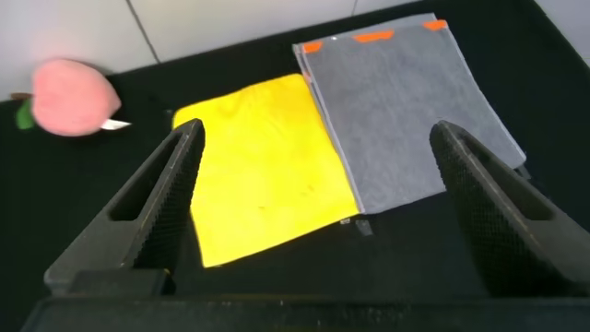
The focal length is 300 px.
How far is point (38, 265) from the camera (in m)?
0.411
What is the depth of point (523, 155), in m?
0.540
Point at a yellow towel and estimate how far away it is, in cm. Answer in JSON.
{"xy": [273, 193], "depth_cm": 48.5}
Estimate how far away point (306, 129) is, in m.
0.531
